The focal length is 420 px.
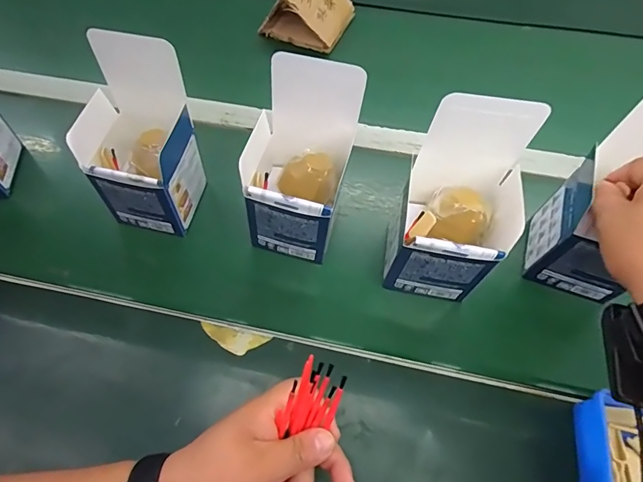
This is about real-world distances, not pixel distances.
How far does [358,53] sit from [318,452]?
60.1 centimetres

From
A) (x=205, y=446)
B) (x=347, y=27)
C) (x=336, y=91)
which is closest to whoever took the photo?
(x=205, y=446)

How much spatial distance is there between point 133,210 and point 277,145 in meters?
0.165

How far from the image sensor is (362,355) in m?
0.397

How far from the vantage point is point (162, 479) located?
276 mm

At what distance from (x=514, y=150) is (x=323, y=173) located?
160 millimetres

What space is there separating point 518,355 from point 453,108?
264mm

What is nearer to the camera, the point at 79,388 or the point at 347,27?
the point at 79,388

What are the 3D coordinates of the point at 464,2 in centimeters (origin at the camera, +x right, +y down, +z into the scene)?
(23.1, -39.1, 70.4)

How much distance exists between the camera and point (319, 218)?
371mm

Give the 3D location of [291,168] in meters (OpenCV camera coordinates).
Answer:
(-0.031, -0.070, 0.404)

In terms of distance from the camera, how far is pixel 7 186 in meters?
0.448

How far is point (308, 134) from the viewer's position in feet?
1.282

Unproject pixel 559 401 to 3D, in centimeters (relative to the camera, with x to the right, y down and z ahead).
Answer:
(21.1, 14.3, 39.3)

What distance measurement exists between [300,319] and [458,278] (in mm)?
175

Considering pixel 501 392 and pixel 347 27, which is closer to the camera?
pixel 501 392

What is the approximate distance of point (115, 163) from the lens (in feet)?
1.355

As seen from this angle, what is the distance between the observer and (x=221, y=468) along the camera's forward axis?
275 mm

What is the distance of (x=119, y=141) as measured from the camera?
1.343 ft

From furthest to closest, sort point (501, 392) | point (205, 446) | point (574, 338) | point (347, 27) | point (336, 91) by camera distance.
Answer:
point (347, 27), point (574, 338), point (501, 392), point (336, 91), point (205, 446)

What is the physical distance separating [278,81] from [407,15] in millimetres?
427

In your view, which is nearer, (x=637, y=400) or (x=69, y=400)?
(x=637, y=400)

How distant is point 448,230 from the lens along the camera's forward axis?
387 millimetres
